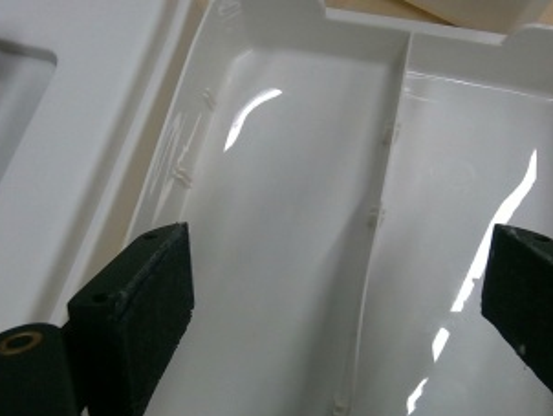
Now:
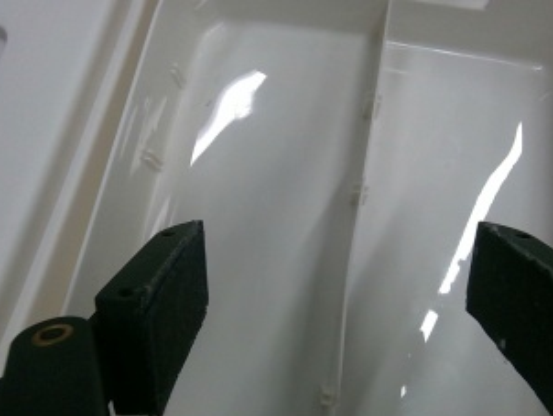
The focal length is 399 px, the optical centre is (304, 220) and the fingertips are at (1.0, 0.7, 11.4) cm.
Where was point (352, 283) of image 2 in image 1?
[367, 299]
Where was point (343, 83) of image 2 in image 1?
[364, 109]
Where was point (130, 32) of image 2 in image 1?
[168, 57]
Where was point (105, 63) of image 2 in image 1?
[144, 86]
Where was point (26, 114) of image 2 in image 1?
[72, 132]
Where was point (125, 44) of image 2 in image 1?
[162, 69]
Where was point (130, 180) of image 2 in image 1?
[163, 196]
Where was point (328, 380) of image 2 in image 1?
[341, 392]
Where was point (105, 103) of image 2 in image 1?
[142, 123]
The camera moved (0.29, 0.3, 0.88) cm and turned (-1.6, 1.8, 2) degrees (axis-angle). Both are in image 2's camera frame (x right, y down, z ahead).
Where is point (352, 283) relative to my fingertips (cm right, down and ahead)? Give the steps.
Match in image 1: (367, 299)
Lens distortion: small
With the camera's turn undone = (367, 299) rotated by (1.6, -1.8, -2) degrees = (356, 285)
Disparity in x = 356 − 352 = 4 px, too small to triangulate
Depth by eye ≈ 15.2 cm
Right of the camera = (x − centre x) × depth ÷ focal length = (352 − 304) × 15.2 ÷ 399 = 1.8 cm
Down from the camera = (y − centre y) × depth ÷ focal length = (283 − 220) × 15.2 ÷ 399 = 2.4 cm
From the fingertips = (right, down, depth) − fingertips = (1.8, 2.4, 15.2) − (1.0, 0.7, 11.4) = (0.8, 1.7, 3.8) cm
Between the fingers? no
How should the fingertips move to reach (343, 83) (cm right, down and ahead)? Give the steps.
Match in image 1: (364, 109)
Lens distortion: small
With the camera's turn undone = (364, 109) rotated by (1.6, -1.8, -2) degrees = (348, 96)
Disparity in y = 96 − 83 = 13 px
Pixels from centre = 96 − 220 = -124 px
Depth = (focal length × move down − pixels from centre × move ahead) ÷ disparity = (399 × 0.3 − (-124) × 0.88) ÷ 13 = (119.7 − (-109.12)) ÷ 13 = 228.82 ÷ 13 = 17.6 cm
Right of the camera = (x − centre x) × depth ÷ focal length = (343 − 304) × 17.6 ÷ 399 = 1.7 cm
Down from the camera = (y − centre y) × depth ÷ focal length = (83 − 220) × 17.6 ÷ 399 = -6.0 cm
From the fingertips = (right, down, depth) − fingertips = (1.7, -6.0, 17.6) − (1.0, 0.7, 11.4) = (0.7, -6.7, 6.2) cm
Between the fingers? no
